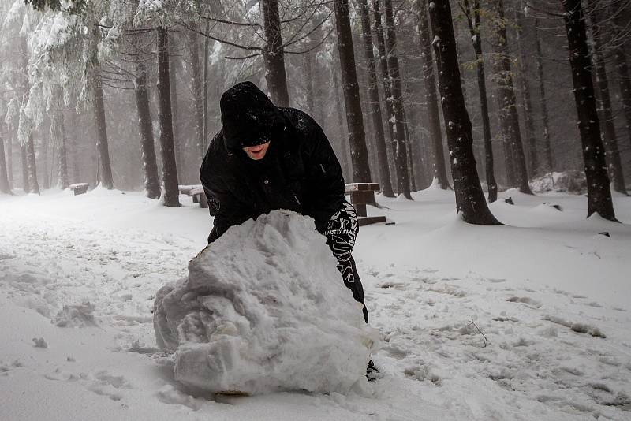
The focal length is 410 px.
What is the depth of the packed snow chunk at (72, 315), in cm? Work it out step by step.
Opposite edges: (53, 320), (95, 318)
Real size ≈ 31.3 cm
Apparent size = sqrt((95 - 53)^2 + (320 - 318)^2) = 42 px
Distance from the camera = focal length * real size / apparent size = 410 * 31.3 / 42 = 305.5 cm
